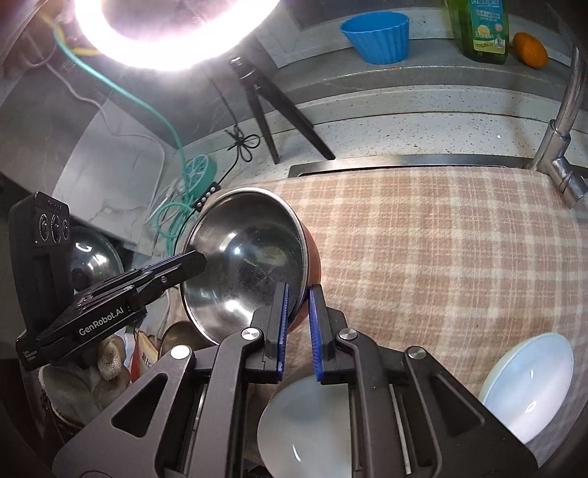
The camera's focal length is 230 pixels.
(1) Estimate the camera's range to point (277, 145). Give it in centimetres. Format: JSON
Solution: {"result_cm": 41.7}
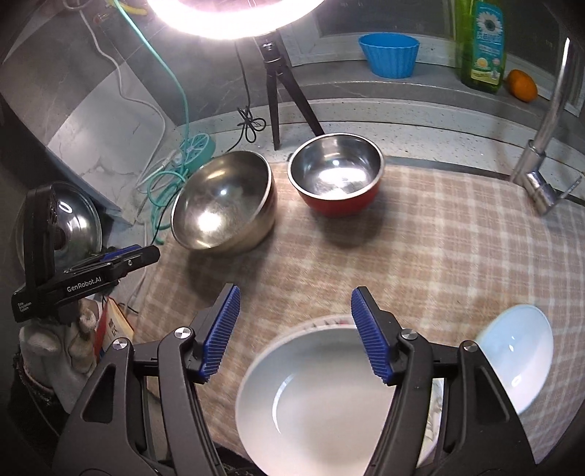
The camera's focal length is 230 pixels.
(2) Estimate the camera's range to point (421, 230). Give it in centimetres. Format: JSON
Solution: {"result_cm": 23.0}
